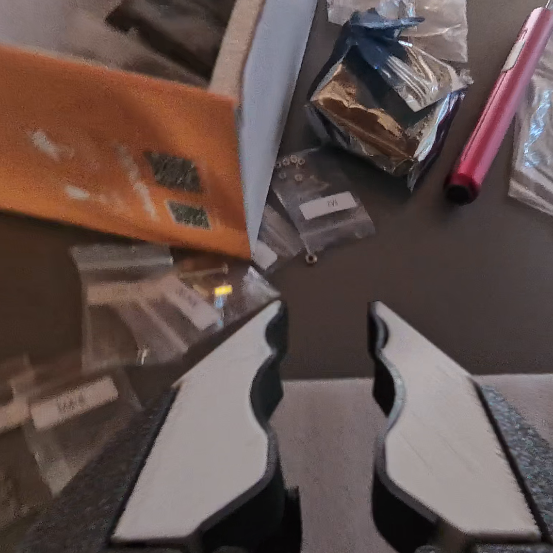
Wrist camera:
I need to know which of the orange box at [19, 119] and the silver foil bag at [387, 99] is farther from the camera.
silver foil bag

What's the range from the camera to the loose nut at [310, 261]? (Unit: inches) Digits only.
7.9

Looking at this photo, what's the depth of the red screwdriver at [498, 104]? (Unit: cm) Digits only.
23.2

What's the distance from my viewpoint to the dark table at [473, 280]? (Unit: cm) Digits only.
19.8

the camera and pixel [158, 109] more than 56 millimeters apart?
yes

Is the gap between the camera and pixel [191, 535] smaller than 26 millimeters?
no

